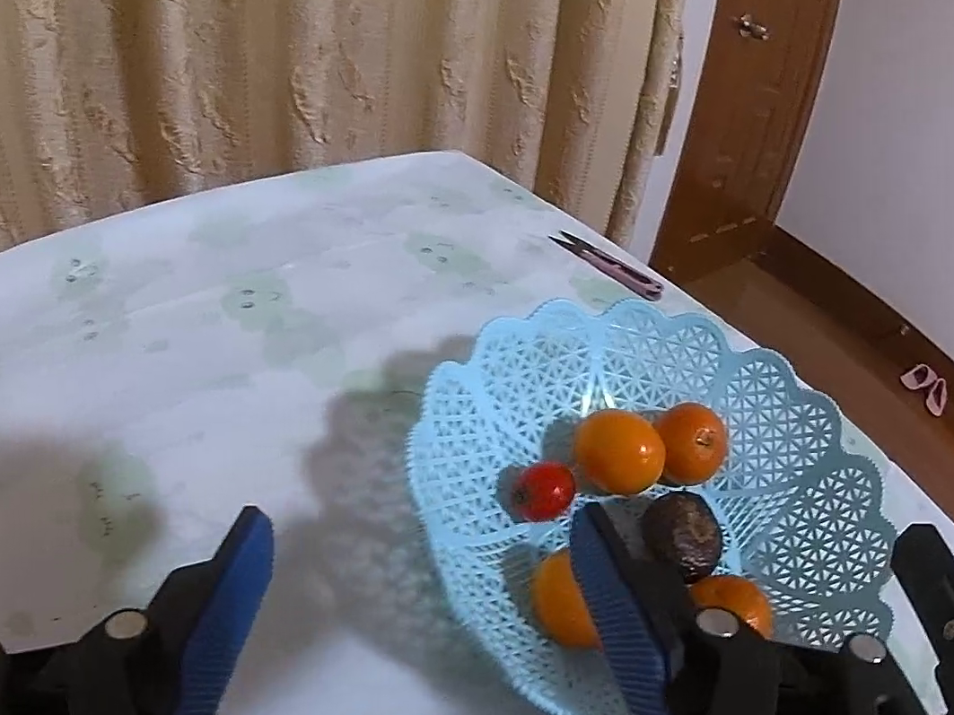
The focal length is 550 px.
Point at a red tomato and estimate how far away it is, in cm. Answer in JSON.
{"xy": [544, 489], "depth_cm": 21.9}
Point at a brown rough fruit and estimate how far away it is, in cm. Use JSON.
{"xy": [678, 525], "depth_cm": 19.9}
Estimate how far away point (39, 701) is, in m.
0.056
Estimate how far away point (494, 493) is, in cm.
22.5
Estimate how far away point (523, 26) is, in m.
0.678
